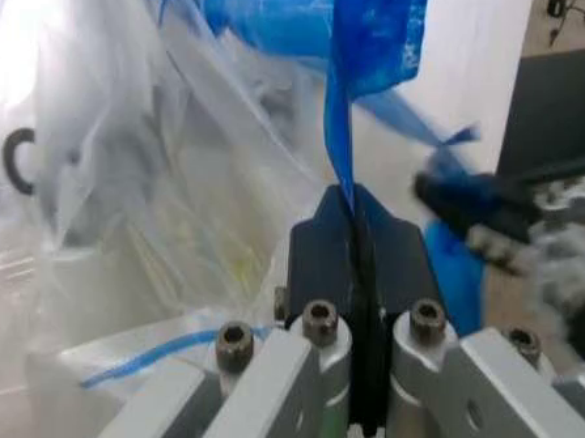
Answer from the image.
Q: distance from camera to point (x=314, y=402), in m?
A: The camera is 0.08 meters from point (x=314, y=402).
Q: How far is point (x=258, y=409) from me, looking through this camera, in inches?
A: Point (x=258, y=409) sits about 3 inches away.
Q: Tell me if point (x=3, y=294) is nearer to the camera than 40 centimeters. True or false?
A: true
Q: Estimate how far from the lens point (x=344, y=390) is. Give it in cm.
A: 9 centimeters, roughly.
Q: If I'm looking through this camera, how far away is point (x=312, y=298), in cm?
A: It's roughly 10 centimeters from the lens.
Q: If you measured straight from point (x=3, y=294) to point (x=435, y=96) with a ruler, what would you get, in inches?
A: I get 18 inches.
